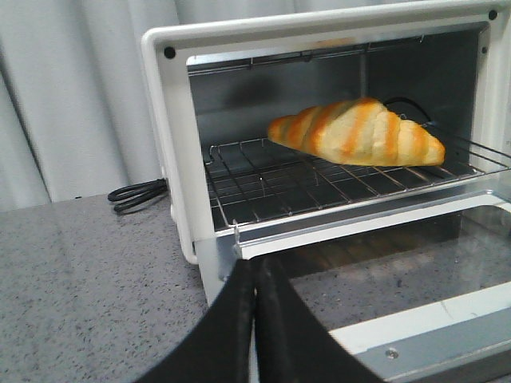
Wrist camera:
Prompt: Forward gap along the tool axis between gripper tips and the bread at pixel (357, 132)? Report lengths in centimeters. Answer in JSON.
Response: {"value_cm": 21.6}

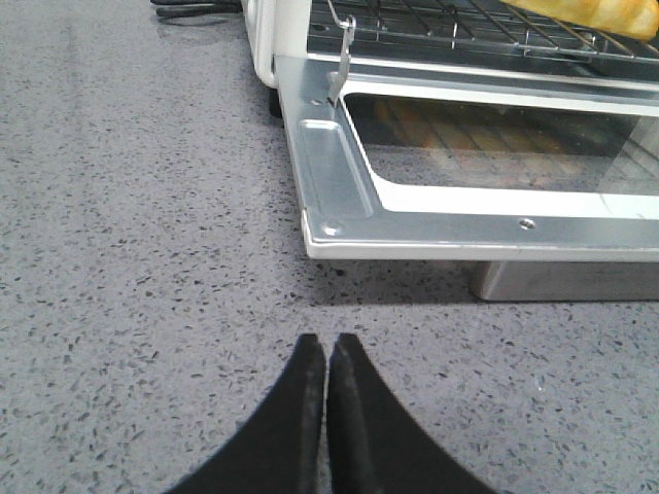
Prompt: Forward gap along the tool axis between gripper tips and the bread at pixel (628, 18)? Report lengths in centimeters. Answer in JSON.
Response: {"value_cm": 21.0}

